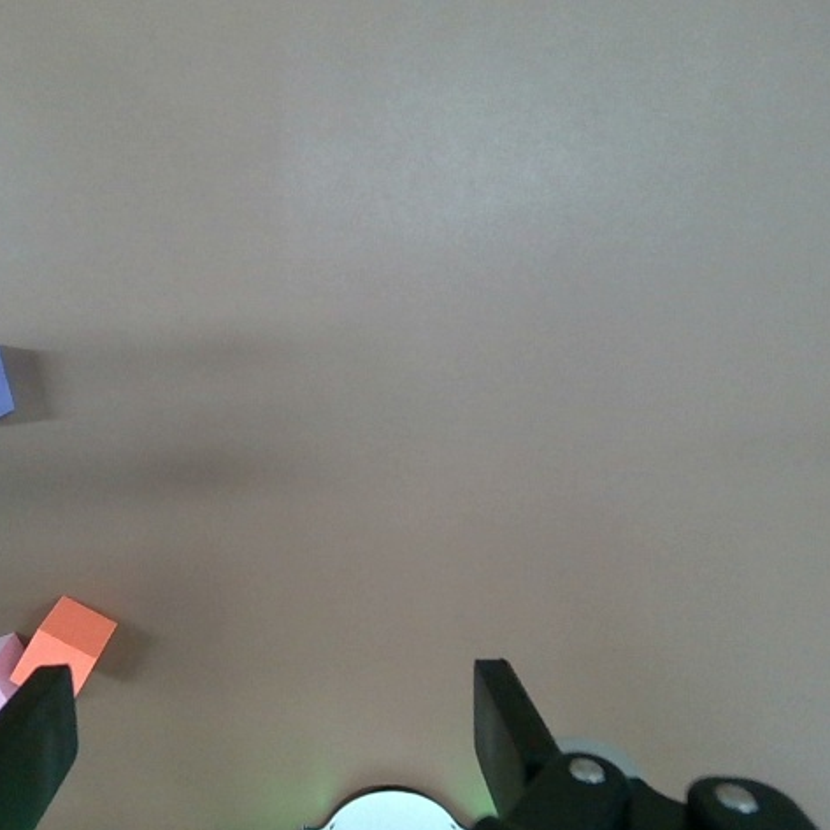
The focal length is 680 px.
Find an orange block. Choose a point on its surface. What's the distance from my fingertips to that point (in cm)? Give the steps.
Where the fingertips would meet: pixel (277, 671), depth ≈ 16.4 cm
Orange block: pixel (74, 636), depth ≈ 61.2 cm
Ahead = object depth − fingertip depth = 61.2 − 16.4 = 44.8 cm
Right of the fingertips ≈ -21.3 cm
Down from the fingertips ≈ 13.2 cm
Distance = √(ahead² + right² + down²) = √(44.8² + (-21.3)² + 13.2²) = 51.3 cm
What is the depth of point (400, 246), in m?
0.558
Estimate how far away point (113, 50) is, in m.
0.527
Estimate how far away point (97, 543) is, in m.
0.642
